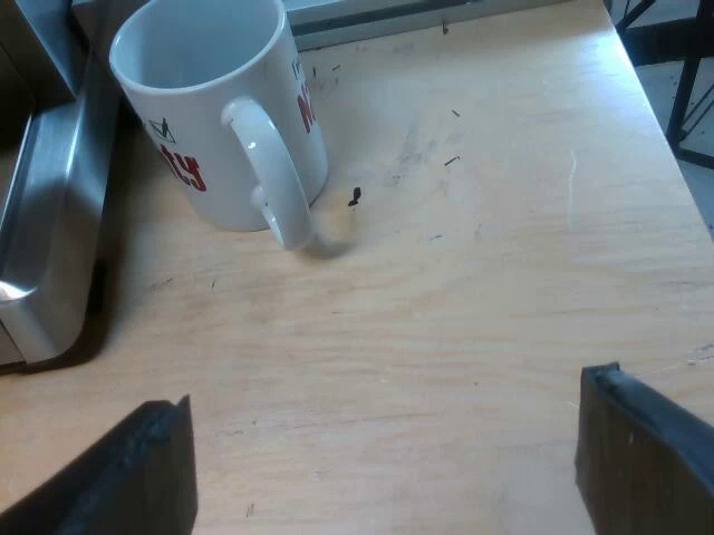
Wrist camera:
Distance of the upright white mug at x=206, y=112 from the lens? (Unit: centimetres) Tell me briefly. 29.1 centimetres from the camera.
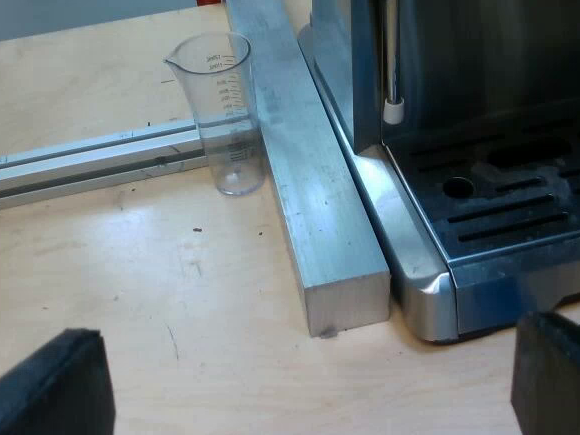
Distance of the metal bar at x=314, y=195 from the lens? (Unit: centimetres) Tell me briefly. 39.0 centimetres from the camera.
